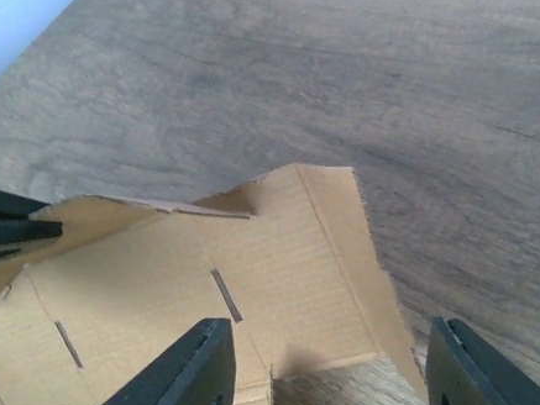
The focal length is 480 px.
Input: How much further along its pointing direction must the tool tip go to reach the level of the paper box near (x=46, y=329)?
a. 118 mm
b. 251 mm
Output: a
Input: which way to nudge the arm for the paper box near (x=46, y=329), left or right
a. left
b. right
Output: a
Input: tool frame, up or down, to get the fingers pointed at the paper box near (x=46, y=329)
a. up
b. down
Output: b
